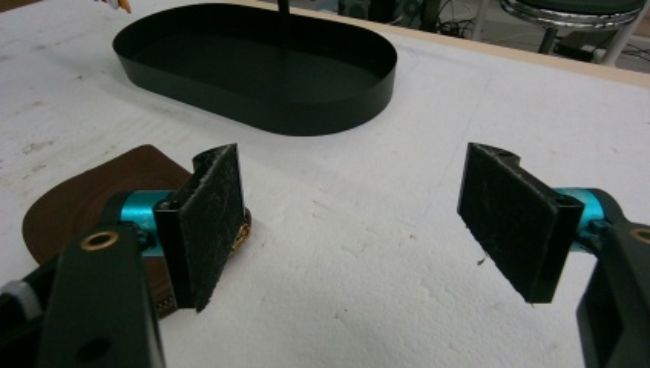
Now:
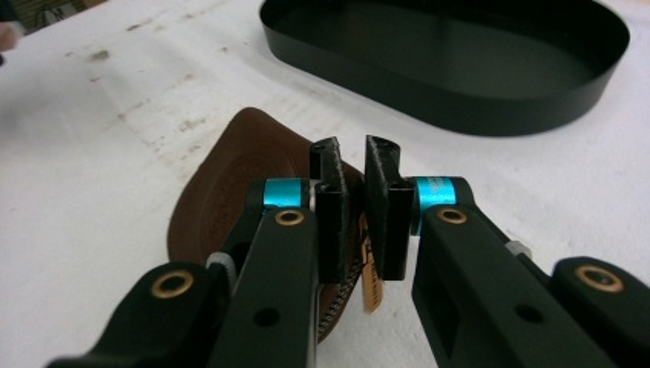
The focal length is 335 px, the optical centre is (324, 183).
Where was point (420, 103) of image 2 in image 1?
[252, 113]
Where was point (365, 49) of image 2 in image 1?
[217, 75]
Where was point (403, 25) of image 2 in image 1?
[252, 55]
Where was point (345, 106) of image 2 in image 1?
[194, 121]
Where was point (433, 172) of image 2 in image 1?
[262, 166]
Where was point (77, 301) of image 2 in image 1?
out of view
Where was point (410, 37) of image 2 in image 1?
[256, 64]
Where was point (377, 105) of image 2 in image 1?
[223, 118]
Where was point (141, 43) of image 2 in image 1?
out of view
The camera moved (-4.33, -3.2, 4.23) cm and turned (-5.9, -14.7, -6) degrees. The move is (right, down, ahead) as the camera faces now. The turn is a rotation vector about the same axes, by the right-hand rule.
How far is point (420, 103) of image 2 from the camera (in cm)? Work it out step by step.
Same point in image 1: (252, 113)
Lens distortion: small
Without the rotation = (252, 113) rotated by (5.9, 14.7, 6) degrees = (348, 75)
Parallax in x = 348 - 420 = -72 px
Pixels from centre = 348 - 324 = 24 px
Depth = (focal length * move right - pixels from centre * move ahead) / parallax = (335 * (-4.33) - 24 * 4.23) / (-72) = (-1450.55 - 101.52) / (-72) = -1552.07 / (-72) = 21.6 cm
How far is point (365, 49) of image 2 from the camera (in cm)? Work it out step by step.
Same point in image 1: (217, 75)
Lens distortion: small
Without the rotation = (217, 75) rotated by (5.9, 14.7, 6) degrees = (317, 35)
Parallax in x = 317 - 365 = -48 px
Pixels from centre = 317 - 324 = -7 px
Depth = (focal length * move right - pixels from centre * move ahead) / parallax = (335 * (-4.33) - (-7) * 4.23) / (-48) = (-1450.55 - (-29.61)) / (-48) = -1420.94 / (-48) = 29.6 cm
